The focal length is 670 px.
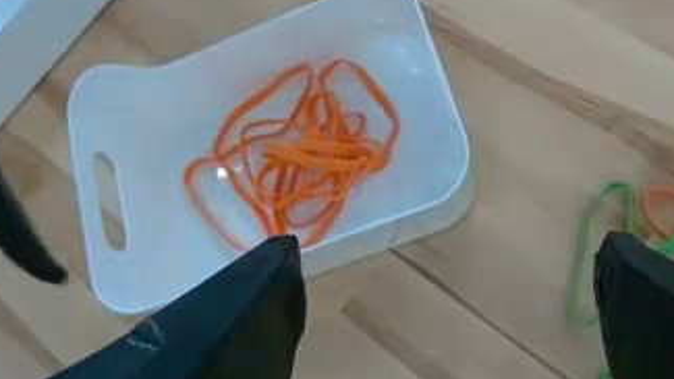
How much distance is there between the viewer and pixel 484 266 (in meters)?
0.359

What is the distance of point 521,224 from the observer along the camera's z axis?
358 mm

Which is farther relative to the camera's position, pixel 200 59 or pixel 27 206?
pixel 27 206

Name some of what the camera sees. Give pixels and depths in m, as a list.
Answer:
- white basket (422, 67): 0.394 m

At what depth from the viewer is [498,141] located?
37.2cm

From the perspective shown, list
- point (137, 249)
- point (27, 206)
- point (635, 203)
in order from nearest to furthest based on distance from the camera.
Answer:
point (635, 203), point (137, 249), point (27, 206)

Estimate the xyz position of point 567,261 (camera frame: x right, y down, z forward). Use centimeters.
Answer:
(12.0, 3.8, 34.5)

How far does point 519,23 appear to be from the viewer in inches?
15.09

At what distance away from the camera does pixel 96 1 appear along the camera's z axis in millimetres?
477

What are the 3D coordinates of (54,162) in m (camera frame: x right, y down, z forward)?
(-0.188, -0.019, 0.472)

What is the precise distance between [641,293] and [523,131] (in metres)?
0.292

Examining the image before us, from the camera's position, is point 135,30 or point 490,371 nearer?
point 490,371

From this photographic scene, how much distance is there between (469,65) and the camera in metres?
0.388

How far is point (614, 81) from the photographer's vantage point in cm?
35.7

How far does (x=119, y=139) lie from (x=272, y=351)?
13.78 inches

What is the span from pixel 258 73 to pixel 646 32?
233 millimetres

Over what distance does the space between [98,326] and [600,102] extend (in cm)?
32.4

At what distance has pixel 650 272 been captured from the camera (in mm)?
87
